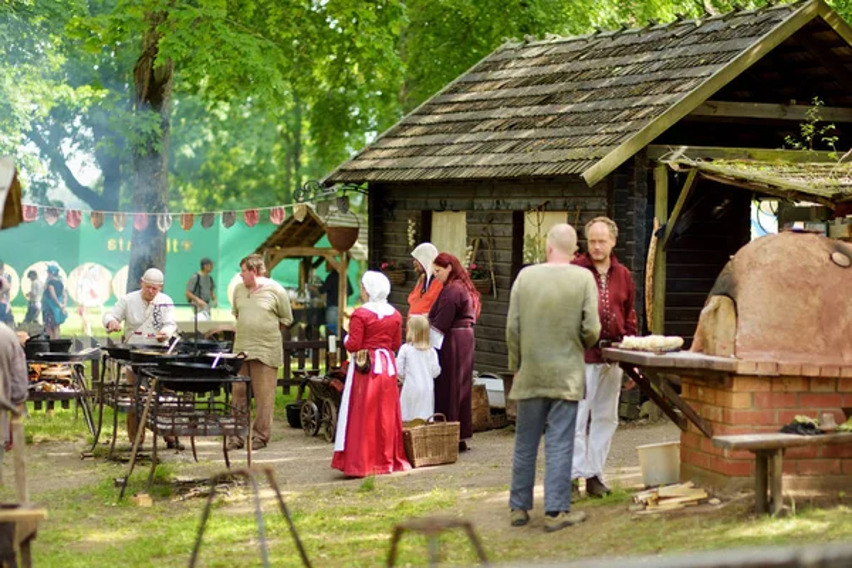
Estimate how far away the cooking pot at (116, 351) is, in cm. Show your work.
Edge pixels: (101, 349), (130, 354)
Real span ≈ 27.0 cm
Span in pixels = √((130 − 101)² + (354 − 349)²) = 29 px
Focal length ≈ 1400 px
Depth = focal length × real span ÷ span in pixels = 1400 × 27.0 ÷ 29 = 1303.4 cm
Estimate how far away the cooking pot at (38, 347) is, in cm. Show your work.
Edge pixels: (24, 347), (49, 347)
Real span ≈ 27.0 cm
Span in pixels = 49 − 24 = 25 px
Depth = focal length × real span ÷ span in pixels = 1400 × 27.0 ÷ 25 = 1512.0 cm
